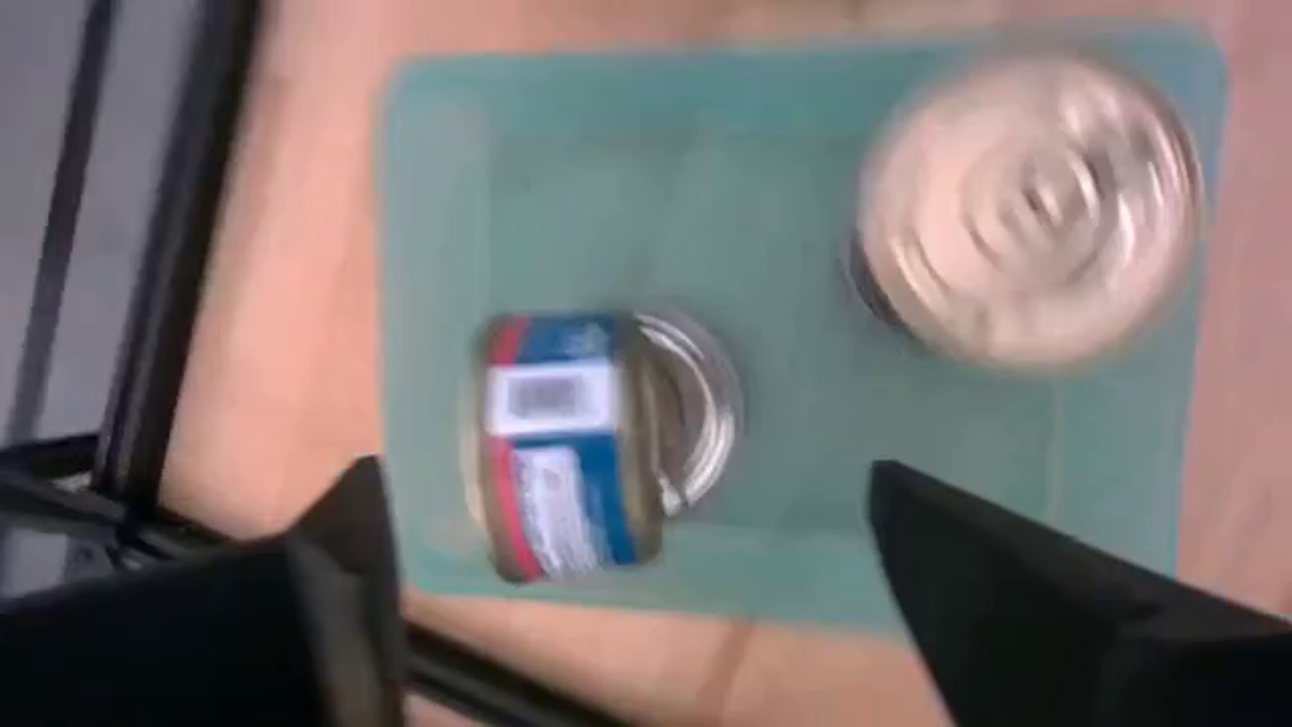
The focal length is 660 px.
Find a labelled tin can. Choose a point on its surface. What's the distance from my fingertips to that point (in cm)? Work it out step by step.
Where the fingertips would meet: at (712, 485), depth: about 11.0 cm
Labelled tin can: at (1020, 251), depth: about 18.8 cm
Ahead = object depth - fingertip depth = 18.8 - 11.0 = 7.8 cm
Right of the fingertips: about 9.7 cm
Down from the fingertips: about -5.4 cm
Distance = sqrt(ahead^2 + right^2 + down^2) = sqrt(7.8^2 + 9.7^2 + (-5.4)^2) = 13.6 cm
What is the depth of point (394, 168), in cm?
29.1
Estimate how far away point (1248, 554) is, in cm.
25.6
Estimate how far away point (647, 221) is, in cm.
27.3
